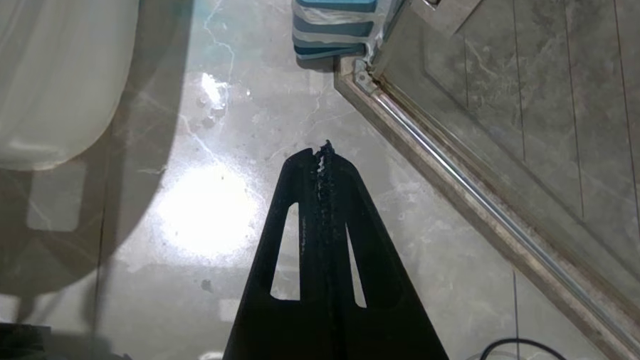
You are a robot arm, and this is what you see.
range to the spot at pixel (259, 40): 69.9 cm
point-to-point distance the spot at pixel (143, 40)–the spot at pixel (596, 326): 73.5 cm
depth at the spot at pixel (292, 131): 67.2 cm
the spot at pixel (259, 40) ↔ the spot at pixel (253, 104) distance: 10.4 cm
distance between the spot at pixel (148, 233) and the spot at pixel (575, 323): 58.4 cm
